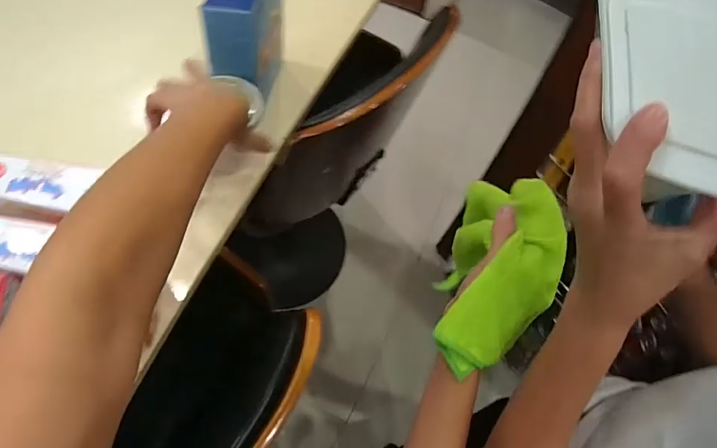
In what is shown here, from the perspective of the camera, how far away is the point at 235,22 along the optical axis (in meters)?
0.431

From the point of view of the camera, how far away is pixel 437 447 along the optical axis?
0.343 meters

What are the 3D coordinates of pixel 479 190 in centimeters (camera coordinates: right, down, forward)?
(12.4, -3.6, 46.2)

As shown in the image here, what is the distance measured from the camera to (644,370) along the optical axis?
0.851m

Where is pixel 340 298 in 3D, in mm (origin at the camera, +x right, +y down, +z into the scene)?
(-52, 226, 1400)

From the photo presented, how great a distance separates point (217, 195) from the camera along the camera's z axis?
508 millimetres

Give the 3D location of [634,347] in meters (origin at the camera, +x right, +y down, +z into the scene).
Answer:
(0.603, 0.232, 0.836)

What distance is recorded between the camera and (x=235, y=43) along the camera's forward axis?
44.6 cm

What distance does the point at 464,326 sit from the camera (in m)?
0.335

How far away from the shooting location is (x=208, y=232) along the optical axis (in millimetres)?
490

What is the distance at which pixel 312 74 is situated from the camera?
0.639 m

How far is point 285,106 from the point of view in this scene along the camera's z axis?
594 millimetres
